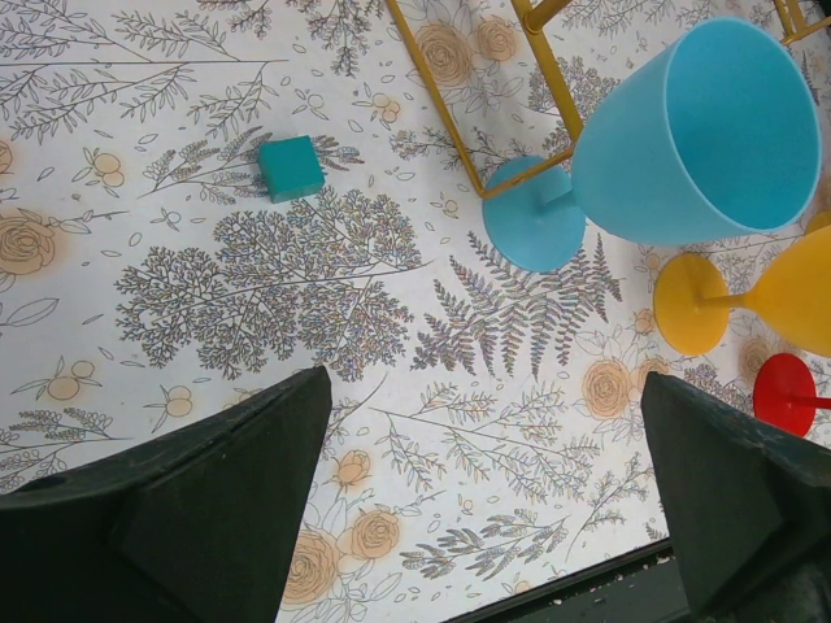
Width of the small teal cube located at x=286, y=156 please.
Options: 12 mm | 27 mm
27 mm
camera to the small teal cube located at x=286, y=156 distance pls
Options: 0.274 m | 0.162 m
0.274 m
